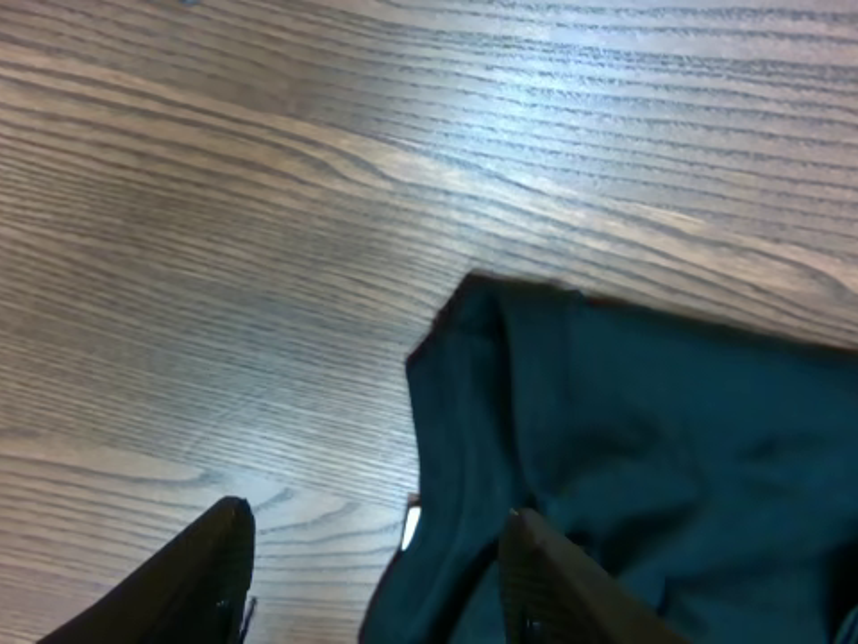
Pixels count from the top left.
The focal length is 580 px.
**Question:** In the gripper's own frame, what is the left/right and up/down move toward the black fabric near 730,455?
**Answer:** right 15.7 cm / down 9.5 cm

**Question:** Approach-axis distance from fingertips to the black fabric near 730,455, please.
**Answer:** 13.7 cm

